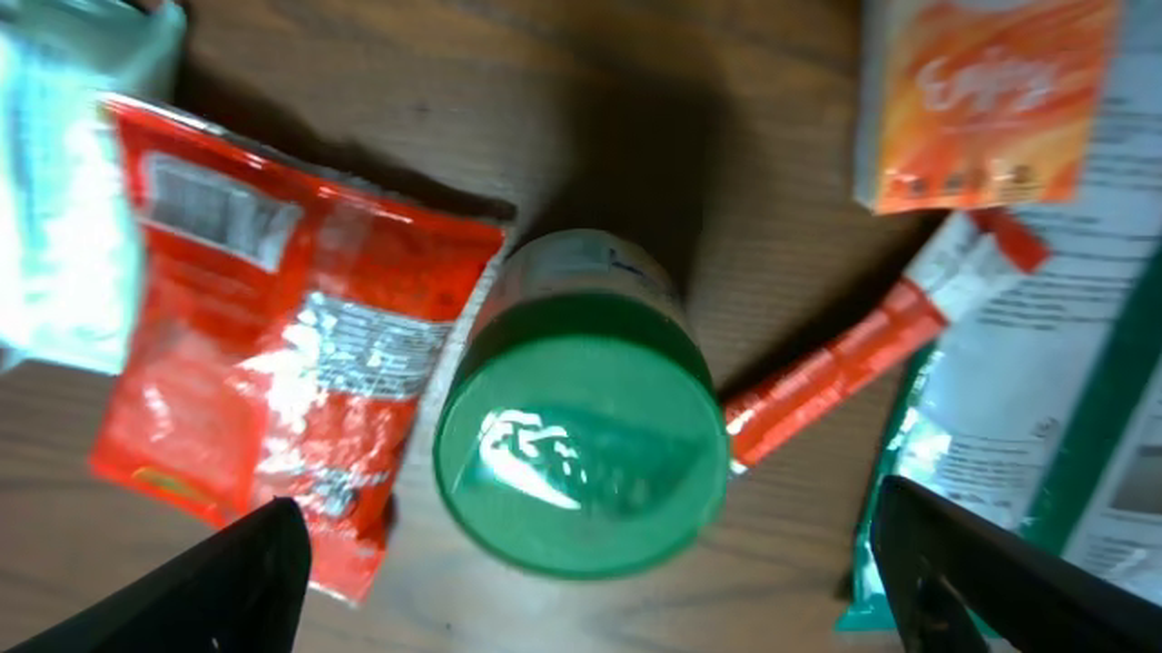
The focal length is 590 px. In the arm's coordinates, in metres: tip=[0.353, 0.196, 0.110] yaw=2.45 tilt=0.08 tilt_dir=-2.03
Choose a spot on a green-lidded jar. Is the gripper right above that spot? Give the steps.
Green-lidded jar: at (583, 445)
Where the gripper would land: (577, 455)
Gap right in the picture: about 0.001 m
Gap up in the picture: about 0.002 m
Picture right, in the arm's axes = (cos(yaw), sin(yaw)) = (cos(2.45), sin(2.45)) = (-0.770, 0.638)
Picture up, in the arm's axes = (-sin(yaw), cos(yaw)) = (-0.638, -0.770)
Move = gap right * picture right + gap up * picture up = 0.001 * (-0.770, 0.638) + 0.002 * (-0.638, -0.770) = (-0.002, -0.001) m
New position = tip + move = (0.353, 0.196) + (-0.002, -0.001) = (0.351, 0.195) m
Length of the move = sqrt((-0.002)^2 + (-0.001)^2) = 0.002 m
Lined up (within 0.02 m)? 0.002 < 0.02, so yes
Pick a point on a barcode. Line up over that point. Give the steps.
Barcode: at (207, 207)
Where the gripper would land: (577, 455)
Gap right in the picture: about -0.106 m
Gap up in the picture: about 0.039 m
Picture right, in the arm's axes = (cos(yaw), sin(yaw)) = (cos(2.45), sin(2.45)) = (-0.770, 0.638)
Picture up, in the arm's axes = (-sin(yaw), cos(yaw)) = (-0.638, -0.770)
Move = gap right * picture right + gap up * picture up = -0.106 * (-0.770, 0.638) + 0.039 * (-0.638, -0.770) = (0.057, -0.098) m
New position = tip + move = (0.353, 0.196) + (0.057, -0.098) = (0.410, 0.098) m
Length of the move = sqrt(0.057^2 + (-0.098)^2) = 0.113 m
Already lined up (within 0.02 m)? 0.113 >= 0.02, so no
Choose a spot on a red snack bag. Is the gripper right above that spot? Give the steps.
Red snack bag: at (313, 278)
Where the gripper would land: (577, 455)
Gap right in the picture: about -0.077 m
Gap up in the picture: about 0.019 m
Picture right, in the arm's axes = (cos(yaw), sin(yaw)) = (cos(2.45), sin(2.45)) = (-0.770, 0.638)
Picture up, in the arm's axes = (-sin(yaw), cos(yaw)) = (-0.638, -0.770)
Move = gap right * picture right + gap up * picture up = -0.077 * (-0.770, 0.638) + 0.019 * (-0.638, -0.770) = (0.047, -0.064) m
New position = tip + move = (0.353, 0.196) + (0.047, -0.064) = (0.400, 0.132) m
Length of the move = sqrt(0.047^2 + (-0.064)^2) = 0.079 m
Lined up (within 0.02 m)? 0.079 >= 0.02, so no
